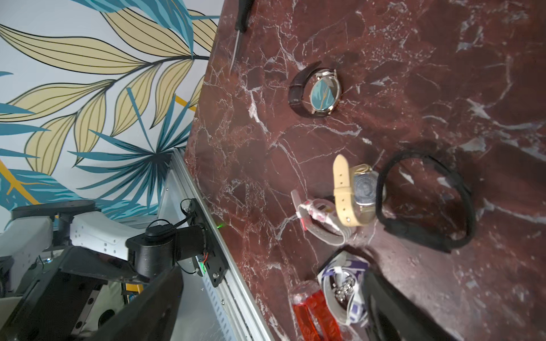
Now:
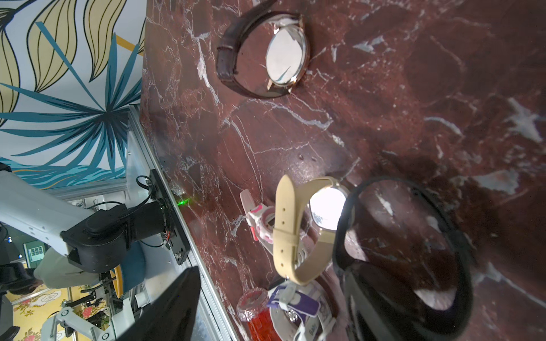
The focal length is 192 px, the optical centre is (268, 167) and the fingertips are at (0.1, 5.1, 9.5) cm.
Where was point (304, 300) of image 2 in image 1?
[355, 263]
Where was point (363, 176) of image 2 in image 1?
[388, 161]
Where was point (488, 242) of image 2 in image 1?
[479, 185]
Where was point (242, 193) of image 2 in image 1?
[292, 192]
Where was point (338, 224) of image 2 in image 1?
[376, 191]
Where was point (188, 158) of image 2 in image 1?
[234, 180]
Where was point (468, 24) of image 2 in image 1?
[436, 66]
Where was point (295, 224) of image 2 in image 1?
[350, 182]
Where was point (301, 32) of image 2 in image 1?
[335, 78]
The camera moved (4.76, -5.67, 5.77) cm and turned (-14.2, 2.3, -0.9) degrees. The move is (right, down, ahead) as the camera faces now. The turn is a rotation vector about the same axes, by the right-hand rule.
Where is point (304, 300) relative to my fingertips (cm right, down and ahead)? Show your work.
Match in image 1: (355, 263)
Lens distortion: small
Corrected for the turn = (355, 263) rotated by (14.2, -2.3, 0.9) degrees = (338, 209)
Shift in y = 209 − 300 = -91 px
Pixels from centre = 209 − 167 = 42 px
Depth = (focal length × move down − pixels from centre × move ahead) ÷ shift = (192 × (-5.67) − 42 × 5.77) ÷ (-91) = (-1088.64 − 242.34) ÷ (-91) = -1330.98 ÷ (-91) = 14.6 cm
Right of the camera ≈ 2.8 cm
Down from the camera ≈ 9.4 cm
Offset = (right, down, depth) − fingertips = (2.8, 9.4, 14.6) − (0.1, 5.1, 9.5) = (2.7, 4.3, 5.1) cm
Between the fingers? no
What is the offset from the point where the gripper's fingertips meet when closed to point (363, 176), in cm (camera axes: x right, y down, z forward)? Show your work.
Match in image 1: (388, 161)
Lens distortion: small
Corrected for the turn = (388, 161) rotated by (14.2, -2.3, 0.9) degrees = (382, 115)
Shift in y = 115 − 176 = -61 px
Pixels from centre = 115 − 167 = -52 px
Depth = (focal length × move down − pixels from centre × move ahead) ÷ shift = (192 × (-5.67) − (-52) × 5.77) ÷ (-61) = (-1088.64 − (-300.04)) ÷ (-61) = -788.6 ÷ (-61) = 12.9 cm
Right of the camera = (x − centre x) × depth ÷ focal length = (363 − 268) × 12.9 ÷ 192 = 6.4 cm
Down from the camera = (y − centre y) × depth ÷ focal length = (176 − 167) × 12.9 ÷ 192 = 0.6 cm
Offset = (right, down, depth) − fingertips = (6.4, 0.6, 12.9) − (0.1, 5.1, 9.5) = (6.3, -4.5, 3.4) cm
Between the fingers? no
